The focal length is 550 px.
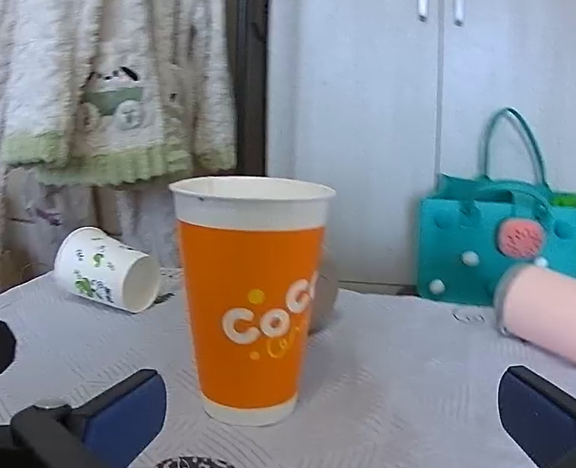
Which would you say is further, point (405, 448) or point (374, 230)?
point (374, 230)

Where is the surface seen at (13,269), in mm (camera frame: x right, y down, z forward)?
(-823, 100, 1527)

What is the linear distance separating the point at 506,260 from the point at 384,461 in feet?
2.263

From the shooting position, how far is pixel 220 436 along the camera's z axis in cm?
29.4

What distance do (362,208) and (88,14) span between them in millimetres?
645

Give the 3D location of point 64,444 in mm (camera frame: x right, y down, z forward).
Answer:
(-35, 32, 77)

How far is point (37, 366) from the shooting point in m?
0.367

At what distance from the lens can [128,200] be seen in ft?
3.848

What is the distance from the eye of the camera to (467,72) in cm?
102.5

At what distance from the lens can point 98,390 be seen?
33.8 centimetres

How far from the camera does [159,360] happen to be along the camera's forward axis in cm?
38.8

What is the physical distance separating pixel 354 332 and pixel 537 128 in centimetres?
77.3

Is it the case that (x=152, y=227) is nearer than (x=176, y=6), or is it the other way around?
(x=176, y=6)

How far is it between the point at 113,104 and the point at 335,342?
61.8 centimetres

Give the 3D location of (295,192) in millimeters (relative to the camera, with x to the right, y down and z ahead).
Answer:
(4, -24, 326)

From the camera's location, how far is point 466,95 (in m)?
1.034

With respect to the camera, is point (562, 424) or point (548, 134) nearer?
point (562, 424)

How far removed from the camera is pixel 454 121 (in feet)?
3.445

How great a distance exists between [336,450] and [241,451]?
0.051 metres

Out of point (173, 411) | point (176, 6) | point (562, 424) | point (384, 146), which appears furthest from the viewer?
point (384, 146)

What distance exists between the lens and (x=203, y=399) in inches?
12.63

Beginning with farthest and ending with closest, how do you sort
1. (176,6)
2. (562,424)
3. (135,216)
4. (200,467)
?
(135,216)
(176,6)
(200,467)
(562,424)

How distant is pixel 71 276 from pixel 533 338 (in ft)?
1.292
